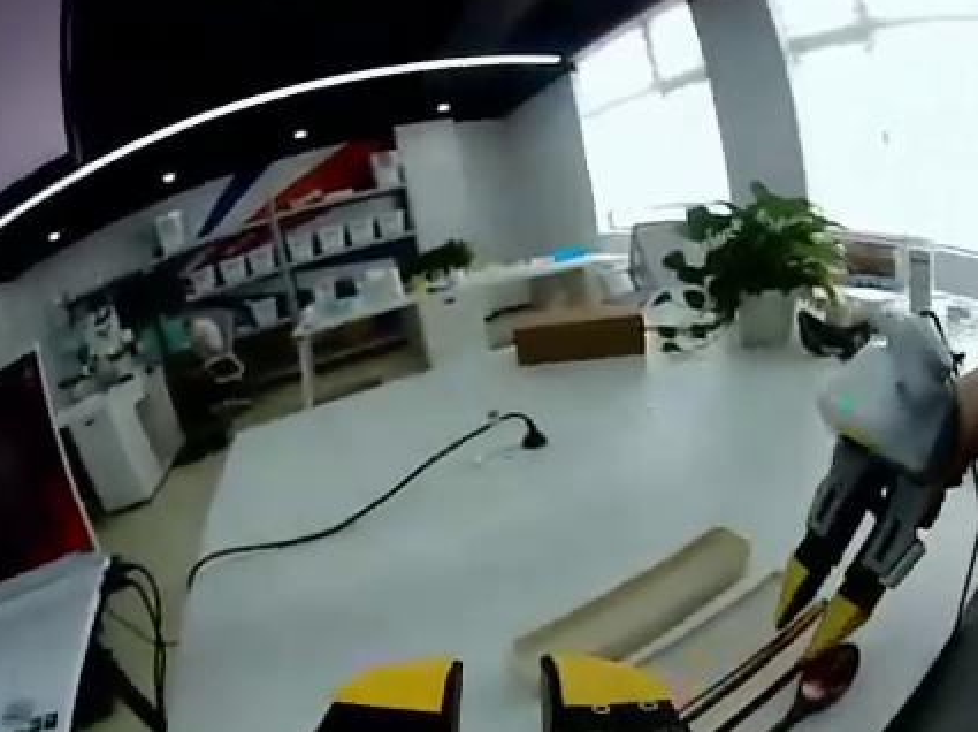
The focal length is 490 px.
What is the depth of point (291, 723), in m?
0.329
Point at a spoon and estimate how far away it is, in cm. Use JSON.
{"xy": [829, 671], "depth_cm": 27.3}
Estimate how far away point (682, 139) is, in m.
3.052
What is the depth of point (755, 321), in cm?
99.0
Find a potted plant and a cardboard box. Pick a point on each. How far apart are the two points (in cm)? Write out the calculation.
Potted plant: at (769, 256), depth ≈ 88.9 cm
Cardboard box: at (578, 334), depth ≈ 108.8 cm
Gap across the image ≈ 42.5 cm
Depth gap = 108.8 - 88.9 = 19.9 cm
Total distance = √(gap across the image² + depth gap²) = √(42.5² + 19.9²) = 46.9 cm
